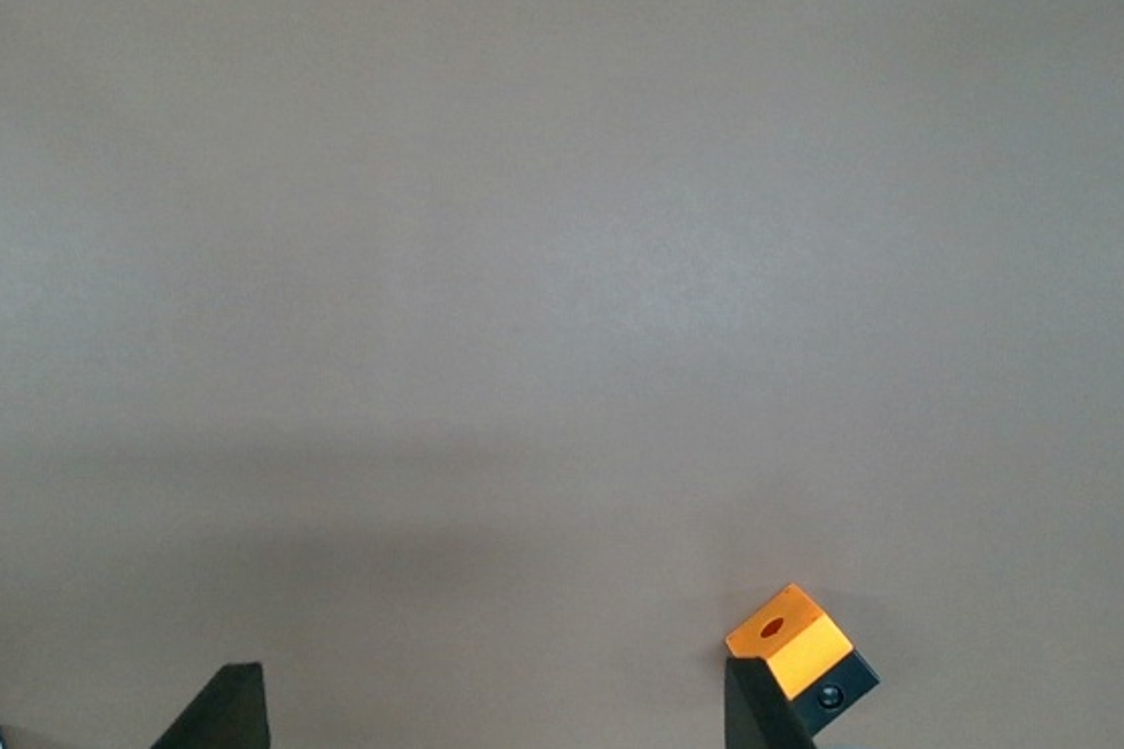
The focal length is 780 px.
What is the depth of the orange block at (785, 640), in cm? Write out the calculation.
Actual span ≈ 6.9 cm
Opposite edges: (760, 610), (817, 679)
Span in the image = sqrt((817 - 760)^2 + (679 - 610)^2) = 89 px
Depth = focal length * actual span / span in the image = 780 * 6.9 / 89 = 60.5 cm
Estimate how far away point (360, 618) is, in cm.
62.1
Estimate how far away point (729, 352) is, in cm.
60.5
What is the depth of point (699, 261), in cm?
60.1
